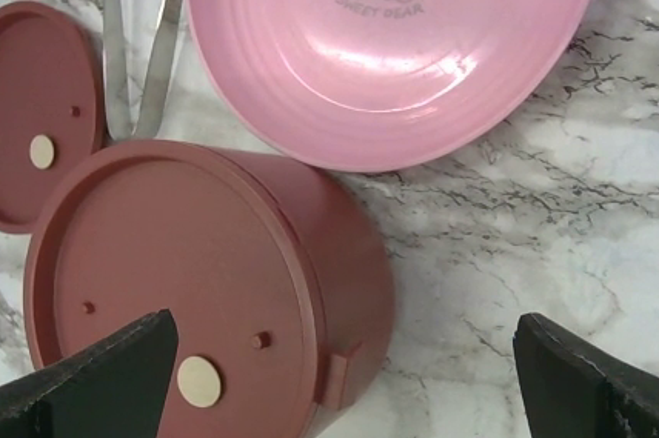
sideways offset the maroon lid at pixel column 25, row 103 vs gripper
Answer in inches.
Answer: Maybe 8.4 in to the left.
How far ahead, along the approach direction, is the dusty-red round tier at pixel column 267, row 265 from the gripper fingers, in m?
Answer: Estimated 0.056 m.
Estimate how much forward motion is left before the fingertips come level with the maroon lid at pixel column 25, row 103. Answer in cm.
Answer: Estimated 24.2 cm.
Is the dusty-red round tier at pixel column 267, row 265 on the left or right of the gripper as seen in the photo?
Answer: It's left for the dusty-red round tier at pixel column 267, row 265.
